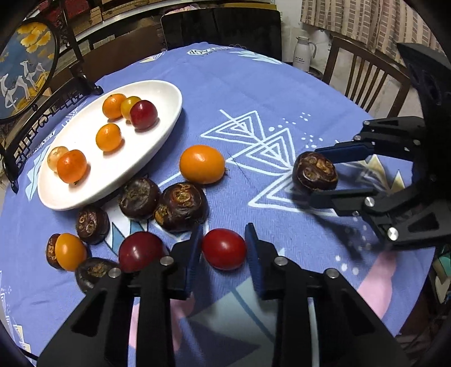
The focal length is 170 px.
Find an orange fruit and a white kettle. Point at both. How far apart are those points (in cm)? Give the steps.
Orange fruit: at (202, 164), depth ≈ 14.2 cm
White kettle: at (303, 53), depth ≈ 91.3 cm
Offset across the image ≈ 114.6 cm
Depth offset = 91.3 - 14.2 = 77.1 cm
Total distance = √(offset across the image² + depth offset²) = √(114.6² + 77.1²) = 138.1 cm
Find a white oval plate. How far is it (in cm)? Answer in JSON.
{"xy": [158, 93], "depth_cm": 23.9}
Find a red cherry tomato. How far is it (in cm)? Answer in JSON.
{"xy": [223, 248], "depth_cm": 10.6}
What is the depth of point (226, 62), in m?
0.334
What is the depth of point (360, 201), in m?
0.088
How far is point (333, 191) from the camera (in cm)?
10.5
